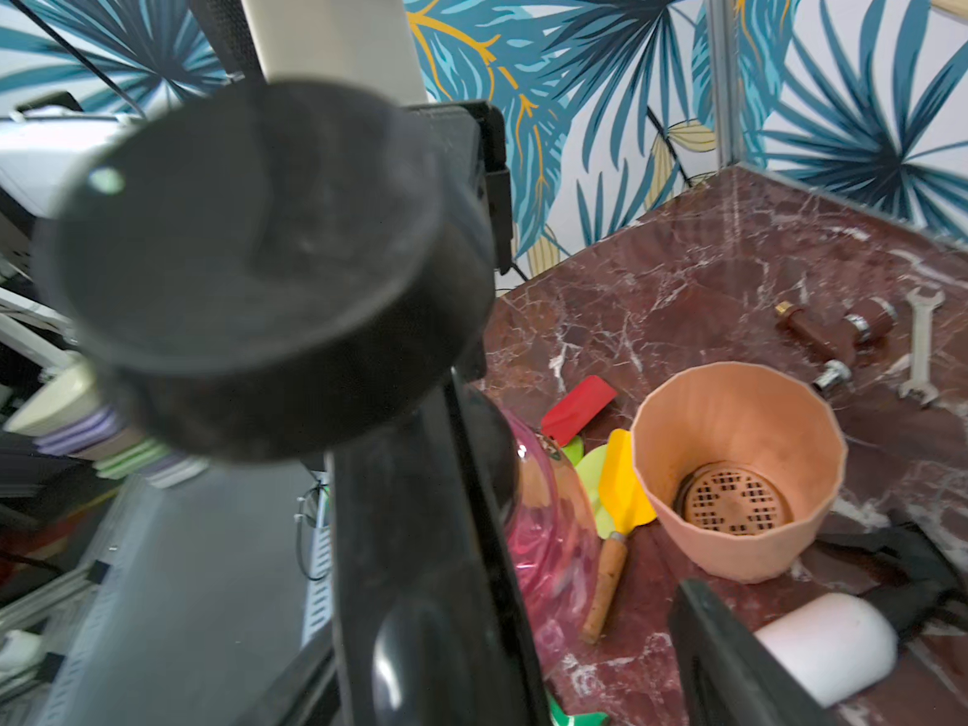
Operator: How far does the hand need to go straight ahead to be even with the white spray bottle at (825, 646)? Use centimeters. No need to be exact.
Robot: 10 cm
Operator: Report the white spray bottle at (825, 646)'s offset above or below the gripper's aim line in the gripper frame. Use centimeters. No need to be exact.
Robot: down by 18 cm
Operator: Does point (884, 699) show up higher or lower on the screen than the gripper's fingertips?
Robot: lower
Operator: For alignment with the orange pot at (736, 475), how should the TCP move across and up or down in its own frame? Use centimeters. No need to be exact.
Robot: right by 19 cm; down by 17 cm
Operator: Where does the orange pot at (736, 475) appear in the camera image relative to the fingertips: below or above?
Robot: above
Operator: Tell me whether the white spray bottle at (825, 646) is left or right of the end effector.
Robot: right
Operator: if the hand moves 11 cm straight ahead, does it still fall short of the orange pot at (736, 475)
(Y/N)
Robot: Y
